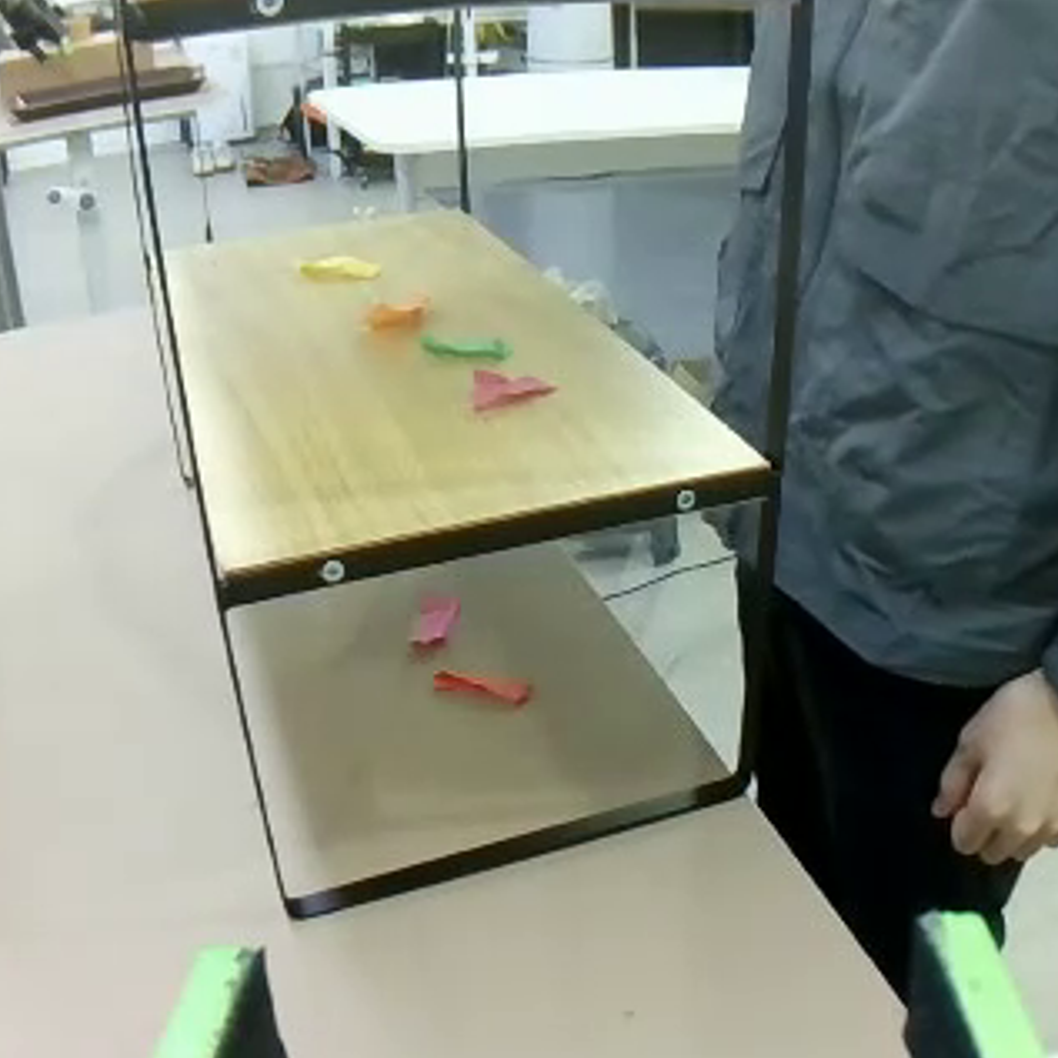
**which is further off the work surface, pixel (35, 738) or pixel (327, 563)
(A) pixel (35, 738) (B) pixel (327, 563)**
(B)

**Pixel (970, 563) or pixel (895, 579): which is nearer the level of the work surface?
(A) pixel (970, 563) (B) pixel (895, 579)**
(B)

